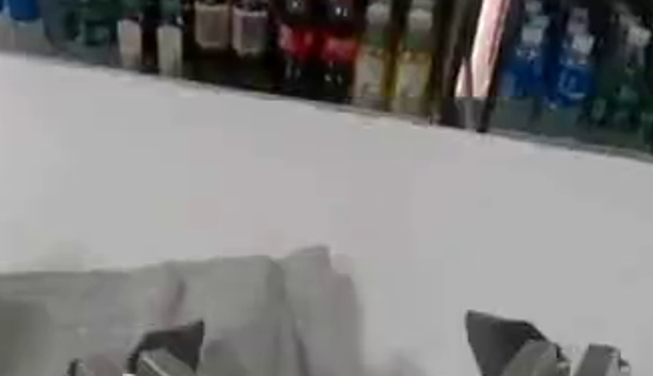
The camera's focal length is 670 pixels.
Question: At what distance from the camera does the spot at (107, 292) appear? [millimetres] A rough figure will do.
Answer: 245 mm

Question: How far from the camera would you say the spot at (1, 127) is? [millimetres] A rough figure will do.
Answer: 327 mm

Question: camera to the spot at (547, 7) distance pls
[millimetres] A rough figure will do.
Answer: 1198 mm

